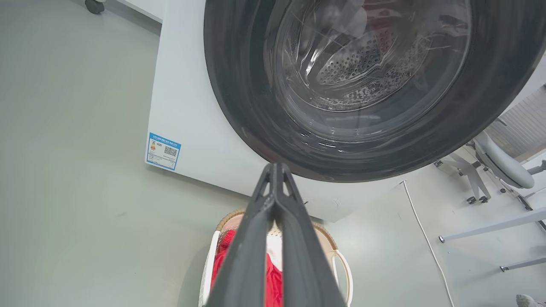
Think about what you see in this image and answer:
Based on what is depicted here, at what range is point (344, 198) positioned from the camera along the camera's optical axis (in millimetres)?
592

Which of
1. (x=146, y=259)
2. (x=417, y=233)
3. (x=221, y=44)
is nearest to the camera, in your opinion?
(x=221, y=44)

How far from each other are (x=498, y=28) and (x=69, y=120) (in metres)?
0.874

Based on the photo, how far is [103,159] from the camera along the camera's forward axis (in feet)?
1.660

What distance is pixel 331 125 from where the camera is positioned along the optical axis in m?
0.436

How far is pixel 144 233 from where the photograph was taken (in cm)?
45.9

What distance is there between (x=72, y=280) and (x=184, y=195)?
27.7 centimetres

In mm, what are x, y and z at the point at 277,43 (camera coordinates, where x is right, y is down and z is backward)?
(5, -186, -316)

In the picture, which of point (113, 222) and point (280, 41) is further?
point (113, 222)

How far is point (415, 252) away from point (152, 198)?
1183mm

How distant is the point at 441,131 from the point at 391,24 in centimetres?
21.9

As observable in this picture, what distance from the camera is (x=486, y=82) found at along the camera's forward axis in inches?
12.11

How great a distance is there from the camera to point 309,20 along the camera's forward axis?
11.92 inches

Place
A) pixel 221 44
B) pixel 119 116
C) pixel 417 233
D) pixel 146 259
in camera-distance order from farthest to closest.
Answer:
1. pixel 417 233
2. pixel 119 116
3. pixel 146 259
4. pixel 221 44

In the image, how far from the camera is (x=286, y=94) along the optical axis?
383mm

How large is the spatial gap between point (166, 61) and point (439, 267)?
143.9 cm

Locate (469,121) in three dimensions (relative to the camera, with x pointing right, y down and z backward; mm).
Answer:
(347, -76, -355)

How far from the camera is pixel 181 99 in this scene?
402 millimetres

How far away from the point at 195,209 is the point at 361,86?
1.627 feet

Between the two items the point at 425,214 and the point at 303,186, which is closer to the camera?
the point at 303,186

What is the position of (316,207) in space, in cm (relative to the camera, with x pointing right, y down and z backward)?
(13.0, 13.2, -63.4)

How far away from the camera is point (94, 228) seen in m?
0.415
